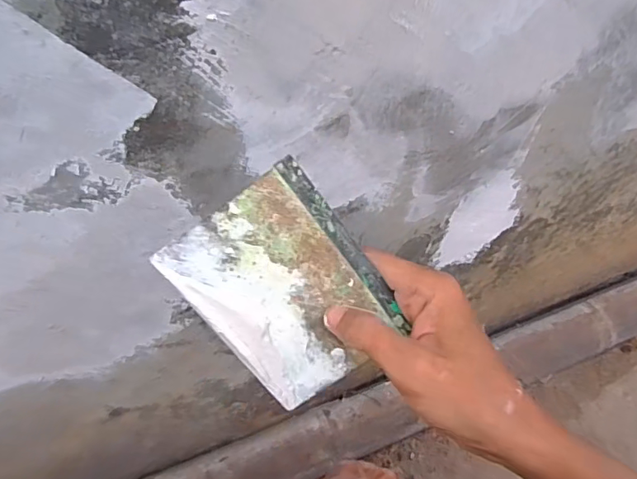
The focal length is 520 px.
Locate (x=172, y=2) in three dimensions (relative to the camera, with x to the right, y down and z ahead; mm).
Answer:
(-62, -101, 221)

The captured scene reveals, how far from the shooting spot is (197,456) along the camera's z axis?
67.8cm

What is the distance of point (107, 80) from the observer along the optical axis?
0.777 ft

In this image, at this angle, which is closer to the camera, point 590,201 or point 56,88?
point 56,88

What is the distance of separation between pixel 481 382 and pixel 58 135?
23.2 cm

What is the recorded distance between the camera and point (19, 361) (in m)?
0.370

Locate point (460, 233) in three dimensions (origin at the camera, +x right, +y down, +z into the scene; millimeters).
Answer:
(134, -6, 492)

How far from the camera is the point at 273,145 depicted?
12.06 inches

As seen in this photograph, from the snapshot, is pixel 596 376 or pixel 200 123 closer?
pixel 200 123

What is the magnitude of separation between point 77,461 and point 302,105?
1.556 ft

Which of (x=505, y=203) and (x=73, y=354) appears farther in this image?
(x=505, y=203)

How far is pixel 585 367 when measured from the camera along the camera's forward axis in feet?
2.707

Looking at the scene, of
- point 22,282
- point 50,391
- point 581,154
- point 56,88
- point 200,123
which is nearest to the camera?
point 56,88

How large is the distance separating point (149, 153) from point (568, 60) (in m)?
0.284

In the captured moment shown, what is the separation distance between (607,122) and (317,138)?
0.910ft

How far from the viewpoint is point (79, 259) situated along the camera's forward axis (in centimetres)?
31.7

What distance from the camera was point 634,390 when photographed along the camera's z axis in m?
0.798

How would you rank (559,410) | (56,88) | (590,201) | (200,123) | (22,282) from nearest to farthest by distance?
1. (56,88)
2. (200,123)
3. (22,282)
4. (590,201)
5. (559,410)

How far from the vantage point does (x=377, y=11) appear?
0.264 metres

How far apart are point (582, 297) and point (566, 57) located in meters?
0.571

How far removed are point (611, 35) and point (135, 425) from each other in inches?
21.67

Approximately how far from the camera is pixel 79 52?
0.729ft

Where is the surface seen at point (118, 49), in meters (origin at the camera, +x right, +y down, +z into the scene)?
(-0.088, -0.084, 0.228)
